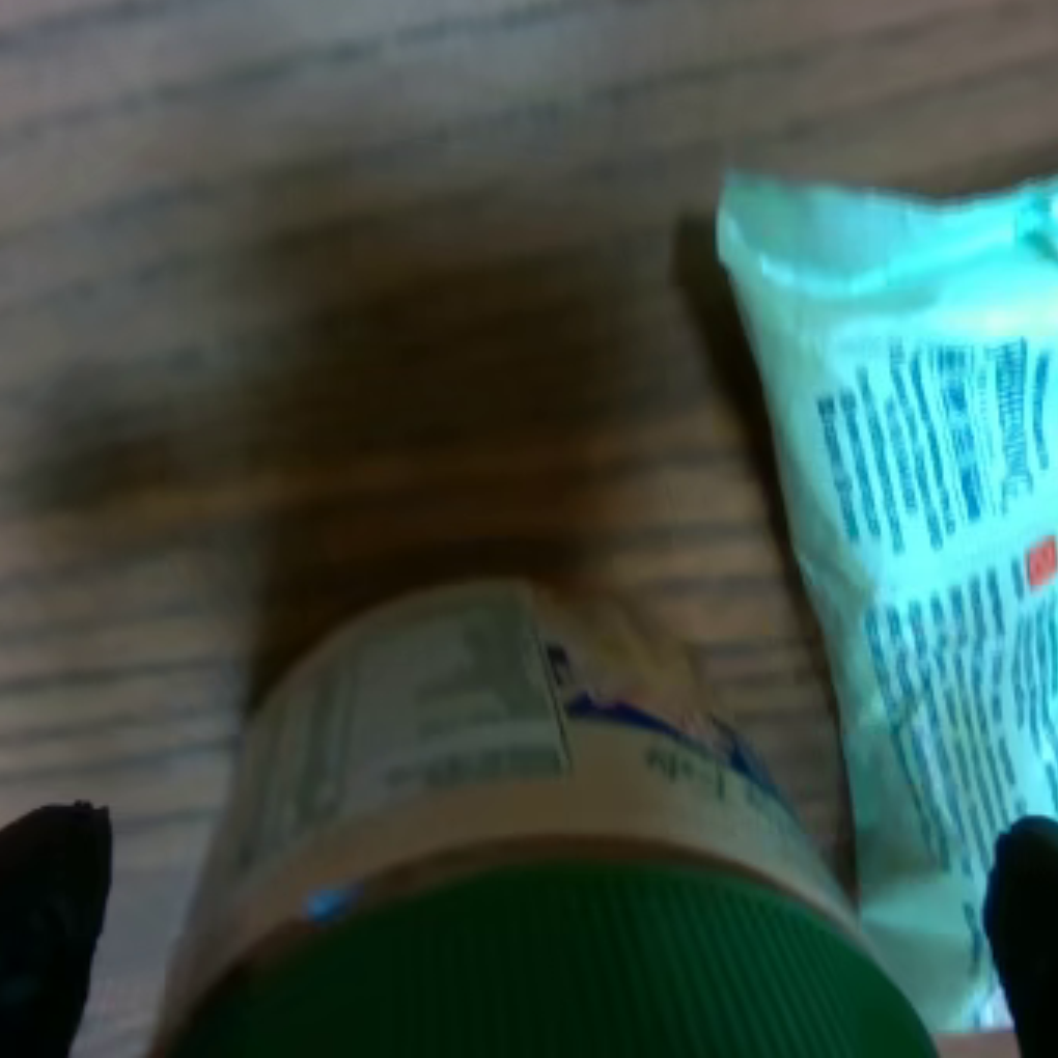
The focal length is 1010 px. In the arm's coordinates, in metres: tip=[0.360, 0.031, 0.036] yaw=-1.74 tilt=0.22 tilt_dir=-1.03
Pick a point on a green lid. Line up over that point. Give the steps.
Green lid: at (552, 959)
Where the gripper would land: (502, 668)
Offset right in the image: about -0.005 m (measured in the arm's xy plane; from this camera angle, the point appears right of the landing spot)
Offset up in the image: about 0.016 m (measured in the arm's xy plane; from this camera angle, the point appears below the landing spot)
Image right, in the arm's axes = (cos(yaw), sin(yaw)) = (cos(-1.74), sin(-1.74)) = (-0.168, -0.986)
Image up, in the arm's axes = (-sin(yaw), cos(yaw)) = (0.986, -0.168)
Move = offset right * image right + offset up * image up = -0.005 * (-0.168, -0.986) + 0.016 * (0.986, -0.168) = (0.017, 0.002) m
Target = tip + move = (0.360, 0.031) + (0.017, 0.002) = (0.377, 0.033) m
Distance to move = sqrt(0.017^2 + 0.002^2) = 0.017 m
Lined up already (within 0.02 m)? 0.017 < 0.02, so yes
